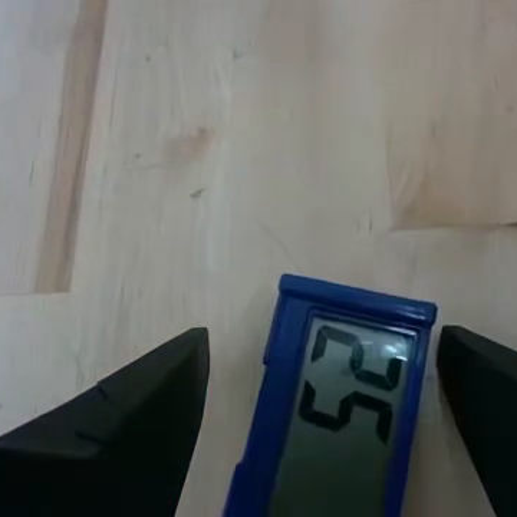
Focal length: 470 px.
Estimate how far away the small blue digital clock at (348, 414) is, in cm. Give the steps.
Physical size ≈ 3.0 cm
Opposite edges: (259, 395), (414, 428)
Size in pixels = sqrt((414 - 259)^2 + (428 - 395)^2) = 158 px
Depth = focal length * physical size / size in pixels = 470 * 3.0 / 158 = 8.9 cm
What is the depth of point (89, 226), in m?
0.13
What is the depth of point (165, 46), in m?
0.14
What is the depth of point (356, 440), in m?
0.09
